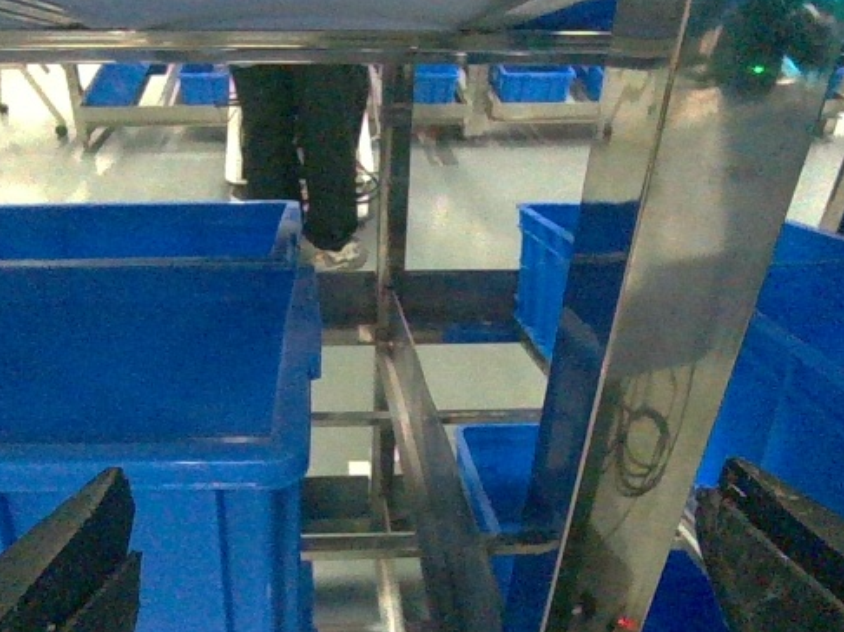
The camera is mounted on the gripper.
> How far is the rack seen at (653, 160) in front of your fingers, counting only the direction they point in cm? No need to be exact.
9 cm
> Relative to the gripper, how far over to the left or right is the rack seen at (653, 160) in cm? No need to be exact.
6 cm right
